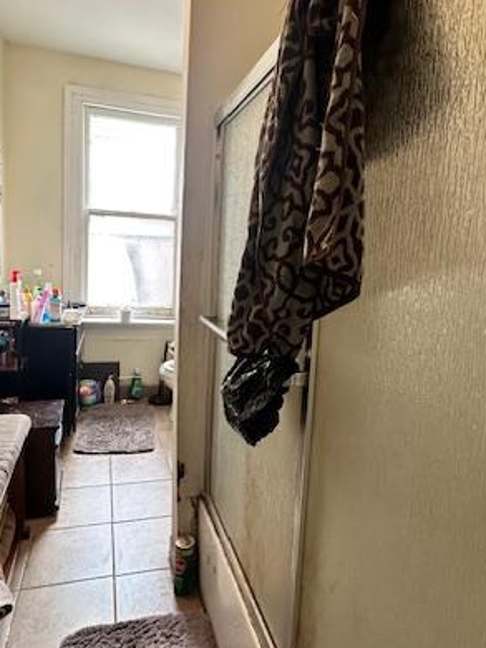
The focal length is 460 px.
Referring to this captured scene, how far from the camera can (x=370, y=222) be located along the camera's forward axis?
71 cm

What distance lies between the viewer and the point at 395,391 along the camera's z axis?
65cm

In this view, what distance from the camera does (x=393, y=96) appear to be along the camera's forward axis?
66cm

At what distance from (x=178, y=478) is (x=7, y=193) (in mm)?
2535

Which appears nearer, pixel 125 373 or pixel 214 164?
pixel 214 164

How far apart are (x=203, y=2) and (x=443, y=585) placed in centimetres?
169

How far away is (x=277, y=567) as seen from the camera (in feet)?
3.51

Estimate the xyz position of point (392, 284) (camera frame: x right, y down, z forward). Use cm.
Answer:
(22, -6, 67)

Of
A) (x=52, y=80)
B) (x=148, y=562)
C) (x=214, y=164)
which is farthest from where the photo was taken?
(x=52, y=80)

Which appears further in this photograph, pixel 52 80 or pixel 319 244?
pixel 52 80

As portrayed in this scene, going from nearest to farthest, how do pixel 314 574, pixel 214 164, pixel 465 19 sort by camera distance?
pixel 465 19
pixel 314 574
pixel 214 164

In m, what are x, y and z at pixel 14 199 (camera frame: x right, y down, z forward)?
(-1.66, -0.90, 3.19)

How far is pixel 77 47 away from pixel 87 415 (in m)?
2.59

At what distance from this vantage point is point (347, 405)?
780 mm

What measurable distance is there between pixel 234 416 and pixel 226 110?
997mm

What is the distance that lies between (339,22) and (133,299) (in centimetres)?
324

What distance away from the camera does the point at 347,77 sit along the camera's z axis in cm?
58

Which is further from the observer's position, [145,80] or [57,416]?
[145,80]

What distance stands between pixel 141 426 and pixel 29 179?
6.40 ft

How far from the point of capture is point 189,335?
1.66 metres

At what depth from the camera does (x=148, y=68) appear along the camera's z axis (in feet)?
11.1

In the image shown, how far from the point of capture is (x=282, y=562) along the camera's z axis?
3.40 ft

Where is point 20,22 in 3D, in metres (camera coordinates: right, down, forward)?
(-1.40, -1.90, 2.73)
